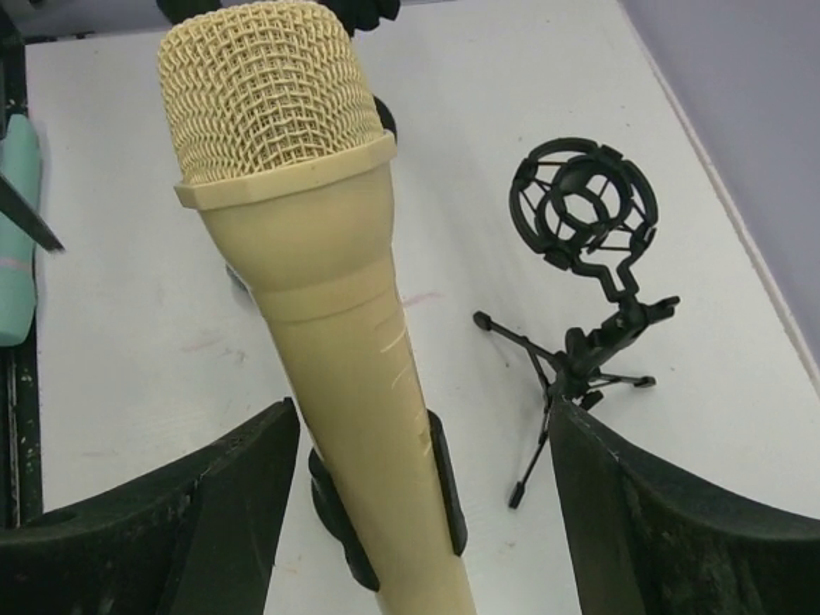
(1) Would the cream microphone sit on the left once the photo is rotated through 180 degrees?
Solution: No
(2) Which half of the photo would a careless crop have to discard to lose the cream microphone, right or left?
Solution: Left
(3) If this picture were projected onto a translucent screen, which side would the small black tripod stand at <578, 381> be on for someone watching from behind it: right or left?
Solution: Left
